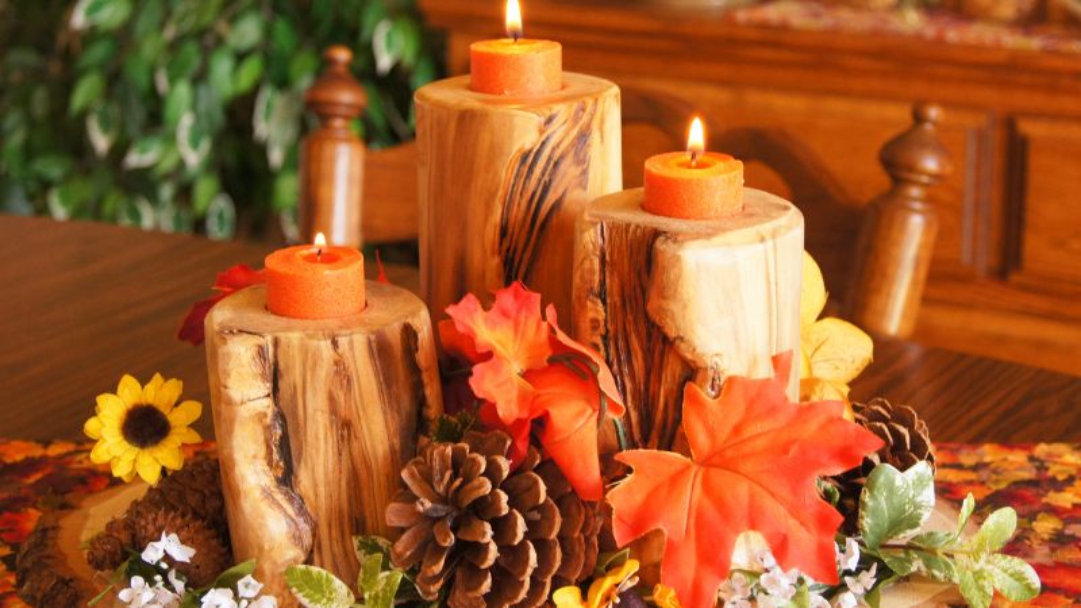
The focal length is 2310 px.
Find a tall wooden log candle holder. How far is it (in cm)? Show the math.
Pixel: (316, 408)
Endpoints: (289, 595), (338, 249)
Apparent span = sqrt((338 - 289)**2 + (595 - 249)**2) = 349 px
Real span ~ 13.5 cm
Distance = focal length * real span / apparent span = 2310 * 13.5 / 349 = 89.4 cm
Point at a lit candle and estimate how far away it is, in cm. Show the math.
Pixel: (693, 181)
Endpoints: (643, 183), (742, 180)
Apparent span = sqrt((742 - 643)**2 + (183 - 180)**2) = 99 px
Real span ~ 3.8 cm
Distance = focal length * real span / apparent span = 2310 * 3.8 / 99 = 88.7 cm
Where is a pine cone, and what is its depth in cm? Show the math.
Pixel: (177, 514)
Endpoints: (87, 554), (223, 504)
Apparent span = sqrt((223 - 87)**2 + (554 - 504)**2) = 145 px
Real span ~ 5.9 cm
Distance = focal length * real span / apparent span = 2310 * 5.9 / 145 = 94.0 cm
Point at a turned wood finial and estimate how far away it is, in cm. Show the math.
Pixel: (900, 230)
Endpoints: (876, 333), (927, 103)
Apparent span = sqrt((927 - 876)**2 + (333 - 103)**2) = 236 px
Real span ~ 14.1 cm
Distance = focal length * real span / apparent span = 2310 * 14.1 / 236 = 138.0 cm
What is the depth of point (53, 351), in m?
1.30
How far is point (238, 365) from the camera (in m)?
0.88
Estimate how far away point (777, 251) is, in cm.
89.3
